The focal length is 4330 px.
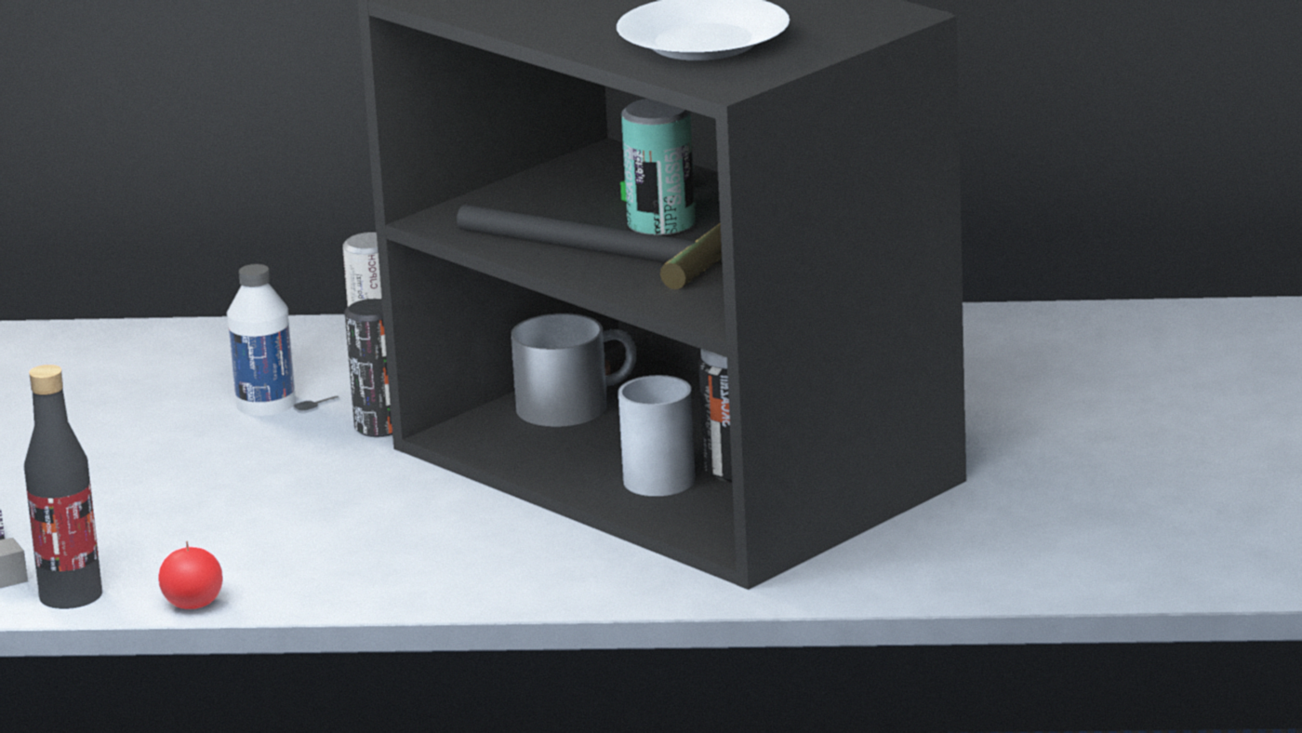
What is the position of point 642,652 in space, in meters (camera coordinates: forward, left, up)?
(5.055, 0.010, -0.334)

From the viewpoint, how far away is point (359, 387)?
4364mm

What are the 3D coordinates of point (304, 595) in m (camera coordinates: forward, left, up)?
(4.062, 0.325, -0.215)

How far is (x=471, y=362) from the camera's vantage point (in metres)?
4.384

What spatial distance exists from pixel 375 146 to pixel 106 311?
803 millimetres

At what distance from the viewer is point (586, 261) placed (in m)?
4.135

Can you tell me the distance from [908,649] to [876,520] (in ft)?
3.006

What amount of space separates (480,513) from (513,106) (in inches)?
16.63

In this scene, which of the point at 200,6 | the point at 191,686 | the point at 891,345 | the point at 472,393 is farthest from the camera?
the point at 191,686

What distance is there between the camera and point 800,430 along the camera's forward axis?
402.1 centimetres

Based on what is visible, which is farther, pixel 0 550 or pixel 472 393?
pixel 472 393

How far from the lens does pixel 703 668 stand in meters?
5.058

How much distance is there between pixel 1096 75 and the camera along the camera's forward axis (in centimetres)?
473.2

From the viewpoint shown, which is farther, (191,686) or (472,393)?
(191,686)

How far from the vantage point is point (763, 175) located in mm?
3895

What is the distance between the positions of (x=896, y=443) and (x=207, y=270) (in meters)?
1.080

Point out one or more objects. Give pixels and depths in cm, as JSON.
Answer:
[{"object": "mug", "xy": [657, 435], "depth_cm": 416.5}, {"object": "can", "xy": [658, 167], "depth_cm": 415.1}]

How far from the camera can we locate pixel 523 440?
4326 millimetres
